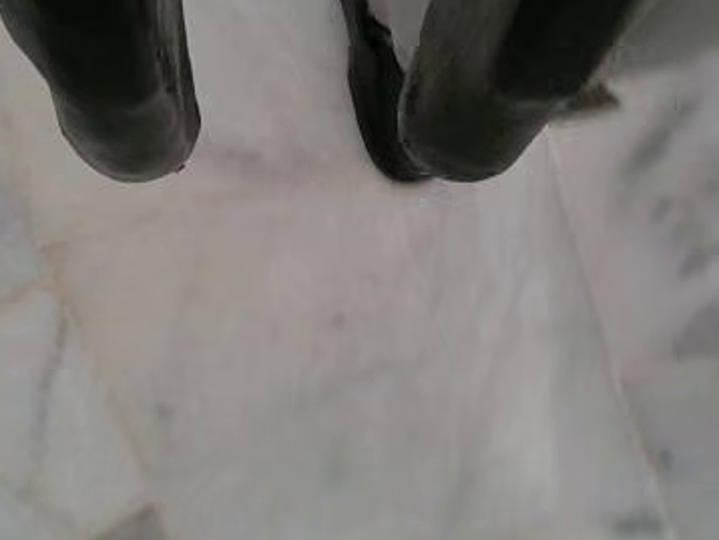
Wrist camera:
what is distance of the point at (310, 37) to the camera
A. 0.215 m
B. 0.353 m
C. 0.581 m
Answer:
C
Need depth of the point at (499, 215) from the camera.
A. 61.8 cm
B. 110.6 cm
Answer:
A
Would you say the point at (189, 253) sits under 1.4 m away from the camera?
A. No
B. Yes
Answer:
B
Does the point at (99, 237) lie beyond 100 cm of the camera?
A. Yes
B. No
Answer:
B
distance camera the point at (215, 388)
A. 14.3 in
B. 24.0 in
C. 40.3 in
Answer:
B
